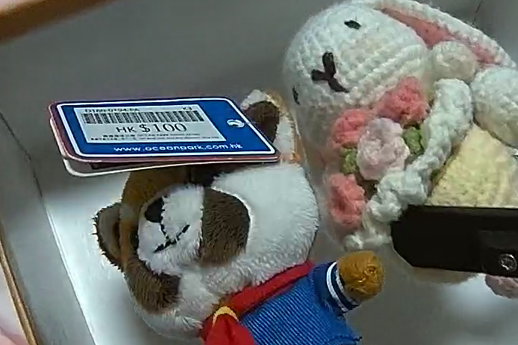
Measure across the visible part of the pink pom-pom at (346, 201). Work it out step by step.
Real size ≈ 1.6 cm
Endpoints: (345, 174), (348, 231)
Apparent size = √((348 - 345)² + (231 - 174)²) = 57 px
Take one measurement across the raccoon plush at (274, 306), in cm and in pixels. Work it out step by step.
Real size ≈ 6.1 cm
Endpoints: (183, 337), (382, 270)
Apparent size = √((382 - 183)² + (337 - 270)²) = 210 px
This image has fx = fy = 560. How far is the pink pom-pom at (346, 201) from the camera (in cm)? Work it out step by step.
Depth = focal length · real size / apparent size = 560 · 1.6 / 57 = 15.7 cm
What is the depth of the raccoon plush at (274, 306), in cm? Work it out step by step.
Depth = focal length · real size / apparent size = 560 · 6.1 / 210 = 16.3 cm
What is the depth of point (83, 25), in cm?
19.5
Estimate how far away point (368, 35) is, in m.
0.160
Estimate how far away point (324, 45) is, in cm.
16.2
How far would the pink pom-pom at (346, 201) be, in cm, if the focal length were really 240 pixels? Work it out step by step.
Depth = focal length · real size / apparent size = 240 · 1.6 / 57 = 6.7 cm
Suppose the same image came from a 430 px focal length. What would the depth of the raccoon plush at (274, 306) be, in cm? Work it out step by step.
Depth = focal length · real size / apparent size = 430 · 6.1 / 210 = 12.5 cm
